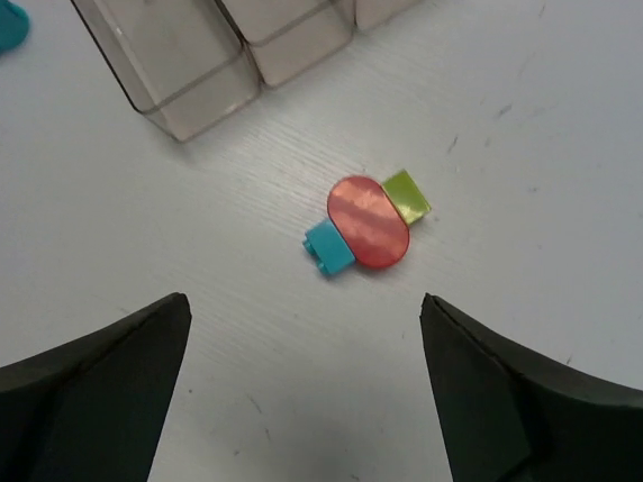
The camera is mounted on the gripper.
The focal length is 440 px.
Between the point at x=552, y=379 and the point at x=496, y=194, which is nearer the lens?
The point at x=552, y=379.
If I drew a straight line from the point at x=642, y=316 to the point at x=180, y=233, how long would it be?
32.8 cm.
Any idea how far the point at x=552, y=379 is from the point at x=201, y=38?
33.8 cm.
